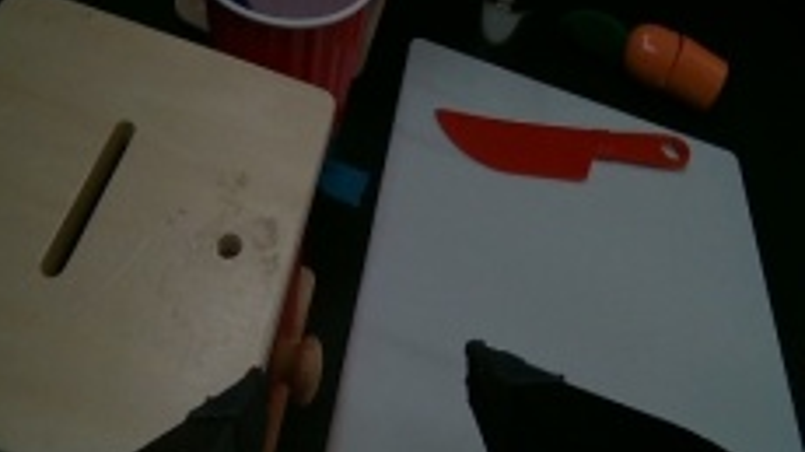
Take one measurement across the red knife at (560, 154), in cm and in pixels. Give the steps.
Real size: about 3.6 cm
Edges: (558, 175), (564, 126)
Apparent size = sqrt((564 - 558)^2 + (175 - 126)^2) = 49 px
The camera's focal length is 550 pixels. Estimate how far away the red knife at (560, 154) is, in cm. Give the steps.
Distance = focal length * real size / apparent size = 550 * 3.6 / 49 = 40.4 cm
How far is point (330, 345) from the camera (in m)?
0.30
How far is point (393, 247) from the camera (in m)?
0.34
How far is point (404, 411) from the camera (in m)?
0.29
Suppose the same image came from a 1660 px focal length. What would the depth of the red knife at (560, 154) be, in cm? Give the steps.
Distance = focal length * real size / apparent size = 1660 * 3.6 / 49 = 122.0 cm
